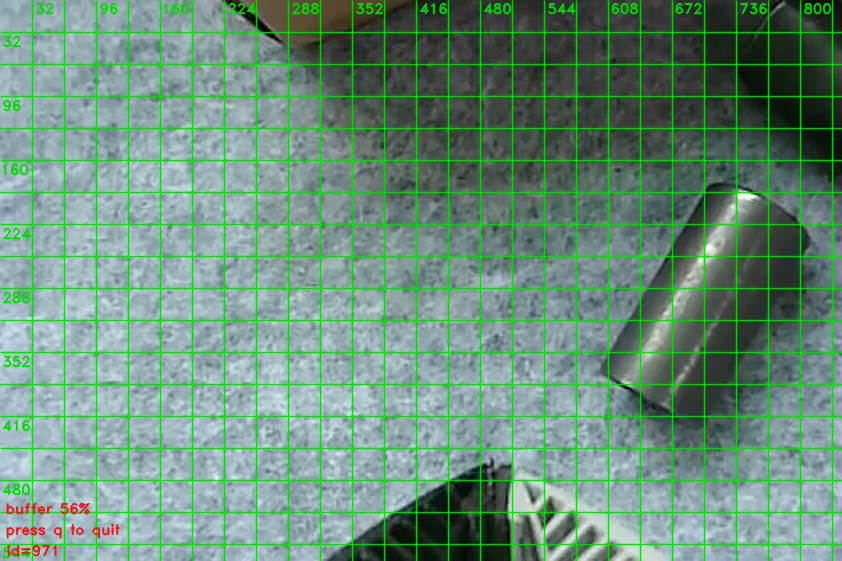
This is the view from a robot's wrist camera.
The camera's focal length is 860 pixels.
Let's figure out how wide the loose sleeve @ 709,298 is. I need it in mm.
16
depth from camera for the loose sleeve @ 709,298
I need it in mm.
122
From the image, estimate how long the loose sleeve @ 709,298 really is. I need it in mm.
33
